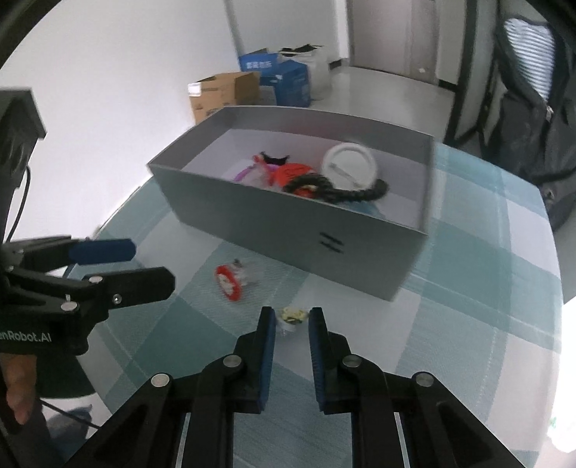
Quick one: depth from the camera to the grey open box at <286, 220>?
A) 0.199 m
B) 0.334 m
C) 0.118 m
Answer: C
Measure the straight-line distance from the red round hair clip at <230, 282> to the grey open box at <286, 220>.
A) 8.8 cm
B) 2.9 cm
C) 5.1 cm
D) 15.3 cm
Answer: C
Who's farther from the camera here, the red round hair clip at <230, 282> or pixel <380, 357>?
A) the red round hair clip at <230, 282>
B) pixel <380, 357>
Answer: A
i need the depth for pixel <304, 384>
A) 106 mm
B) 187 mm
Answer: A
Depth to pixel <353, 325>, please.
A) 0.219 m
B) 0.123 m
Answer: B
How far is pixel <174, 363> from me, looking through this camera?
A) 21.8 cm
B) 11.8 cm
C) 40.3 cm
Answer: B
